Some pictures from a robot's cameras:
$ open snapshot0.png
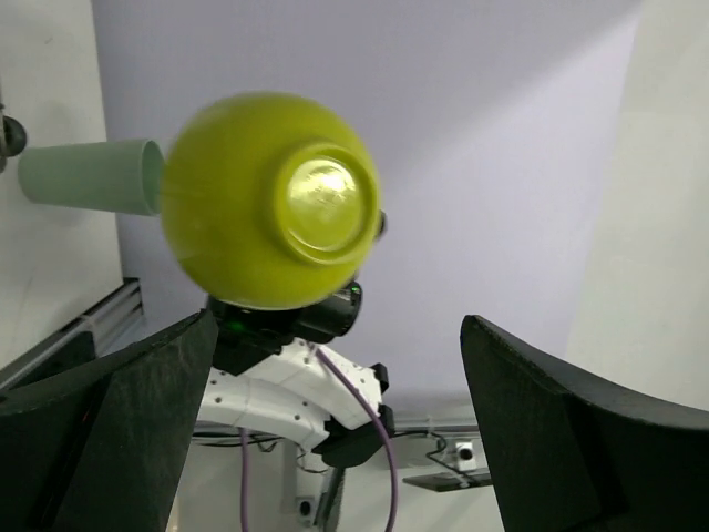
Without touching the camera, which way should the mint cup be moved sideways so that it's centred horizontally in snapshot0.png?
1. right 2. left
1

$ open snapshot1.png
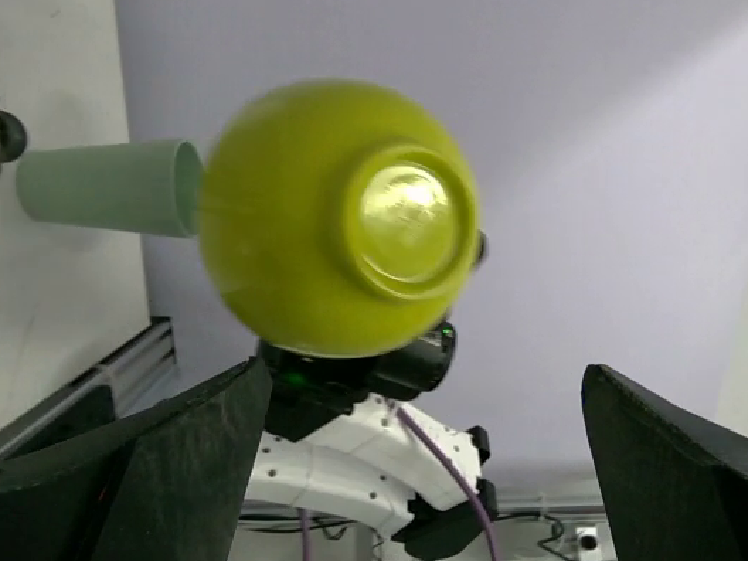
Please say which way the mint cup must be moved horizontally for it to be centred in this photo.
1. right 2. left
1

